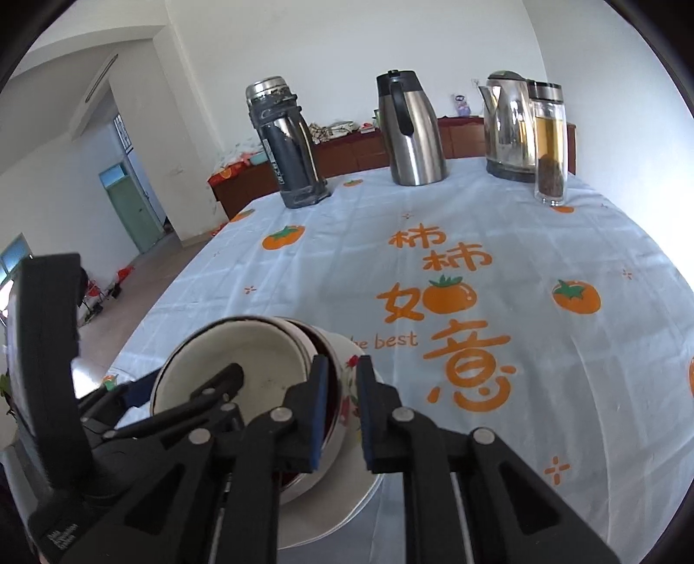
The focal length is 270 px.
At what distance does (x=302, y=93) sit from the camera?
2022mm

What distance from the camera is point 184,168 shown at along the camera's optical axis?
2794mm

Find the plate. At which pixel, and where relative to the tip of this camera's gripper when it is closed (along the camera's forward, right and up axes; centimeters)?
[347,508], offset (-2.4, 0.3, -7.2)

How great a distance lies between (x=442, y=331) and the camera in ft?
0.743

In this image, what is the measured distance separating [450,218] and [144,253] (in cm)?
648.3

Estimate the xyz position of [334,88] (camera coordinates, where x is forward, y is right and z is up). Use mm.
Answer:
(1944, -44, 1976)

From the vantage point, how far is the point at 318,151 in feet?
6.826

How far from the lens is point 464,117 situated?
1.768 meters

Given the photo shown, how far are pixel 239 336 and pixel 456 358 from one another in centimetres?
16.9

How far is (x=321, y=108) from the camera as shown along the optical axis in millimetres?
2111

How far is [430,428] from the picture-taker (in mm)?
69

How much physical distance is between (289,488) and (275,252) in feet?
1.320

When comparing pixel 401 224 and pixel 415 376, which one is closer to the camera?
pixel 415 376

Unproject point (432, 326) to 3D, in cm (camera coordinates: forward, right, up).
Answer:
(23.5, 8.6, -2.7)

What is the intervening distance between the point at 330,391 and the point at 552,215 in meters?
0.428

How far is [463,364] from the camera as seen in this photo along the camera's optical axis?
0.636 feet

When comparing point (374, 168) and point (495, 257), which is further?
point (374, 168)

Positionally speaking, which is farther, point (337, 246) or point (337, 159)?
point (337, 159)
